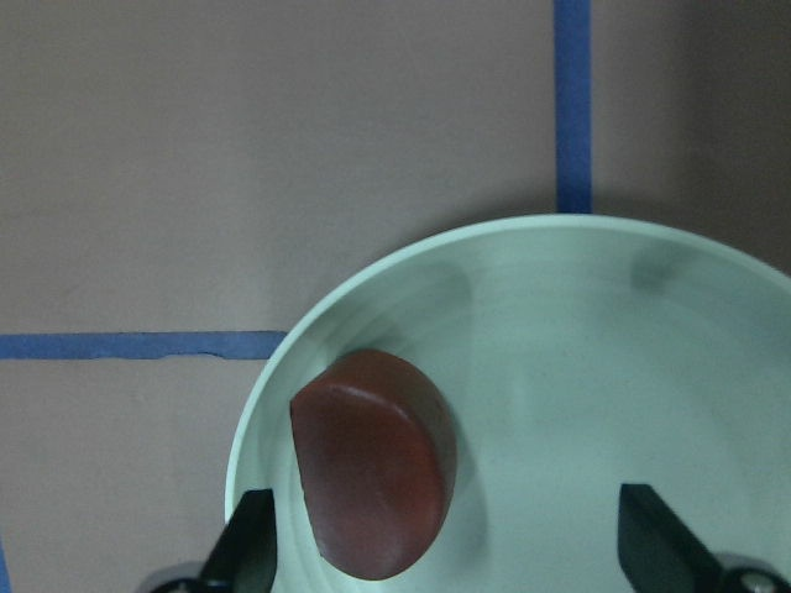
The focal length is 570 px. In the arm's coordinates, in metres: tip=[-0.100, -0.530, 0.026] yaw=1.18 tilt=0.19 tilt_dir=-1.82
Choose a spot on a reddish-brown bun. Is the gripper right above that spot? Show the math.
Reddish-brown bun: at (371, 476)
Spot straight below the gripper: (443, 504)
Offset right in the picture: about -0.018 m
Offset up in the picture: about 0.011 m
Picture right, in the arm's axes = (cos(yaw), sin(yaw)) = (cos(1.18), sin(1.18)) = (0.381, 0.925)
Picture up, in the arm's axes = (-sin(yaw), cos(yaw)) = (-0.925, 0.381)
Move = offset right * picture right + offset up * picture up = -0.018 * (0.381, 0.925) + 0.011 * (-0.925, 0.381) = (-0.017, -0.012) m
Goal = tip + move = (-0.100, -0.530) + (-0.017, -0.012) = (-0.117, -0.542) m
Distance to move = sqrt((-0.017)^2 + (-0.012)^2) = 0.021 m
Lined up (within 0.02 m)? 0.021 >= 0.02, so no
